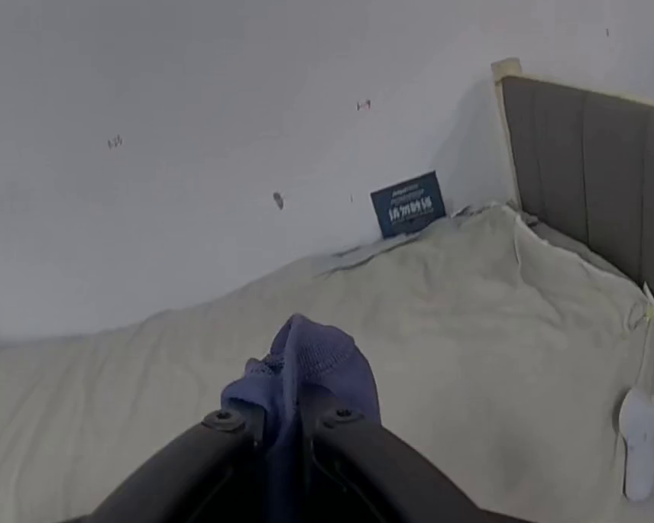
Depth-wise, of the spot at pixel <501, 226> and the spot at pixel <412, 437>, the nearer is the spot at pixel <412, 437>.
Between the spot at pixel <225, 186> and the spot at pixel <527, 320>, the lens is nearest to the spot at pixel <527, 320>.
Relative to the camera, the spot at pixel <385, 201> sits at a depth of 43.4 in.
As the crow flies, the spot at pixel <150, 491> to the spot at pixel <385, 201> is 42.2 in.
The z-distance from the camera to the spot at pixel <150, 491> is 2.5 in.
